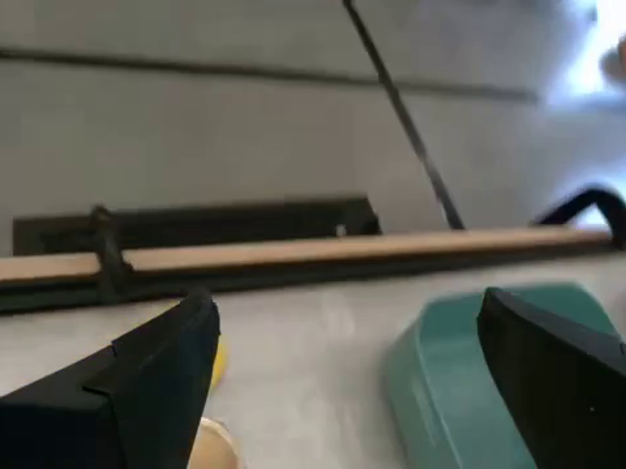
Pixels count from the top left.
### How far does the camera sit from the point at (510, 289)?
0.36 m

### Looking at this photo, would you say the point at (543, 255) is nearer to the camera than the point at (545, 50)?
yes

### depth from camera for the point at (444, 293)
0.42 m

